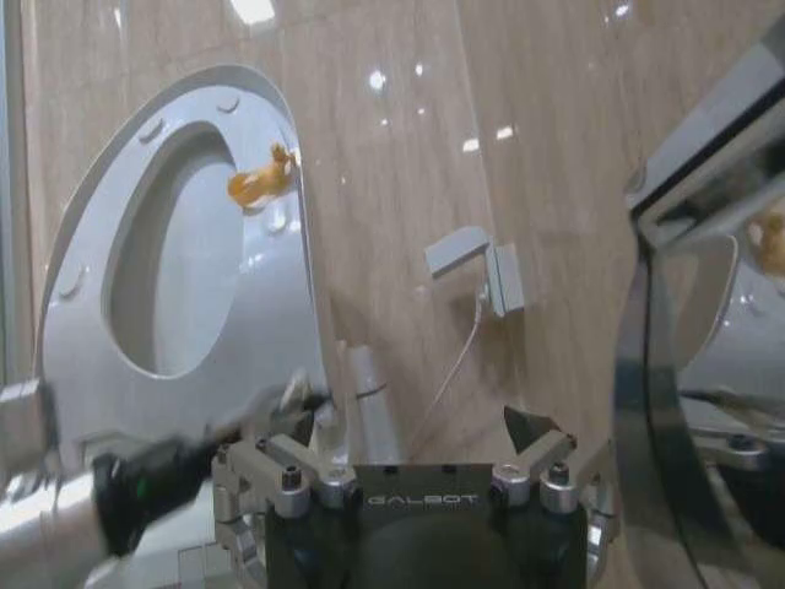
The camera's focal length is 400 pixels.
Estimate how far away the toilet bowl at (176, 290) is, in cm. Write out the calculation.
Physical span ~ 43.6 cm
Edges: (130, 119), (213, 422)
Apparent span = sqrt((213 - 130)**2 + (422 - 119)**2) = 314 px
Distance from the camera = focal length * physical span / apparent span = 400 * 43.6 / 314 = 55.5 cm
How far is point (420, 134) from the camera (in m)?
0.799
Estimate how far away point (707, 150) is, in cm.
9.6
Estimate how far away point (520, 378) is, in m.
0.700
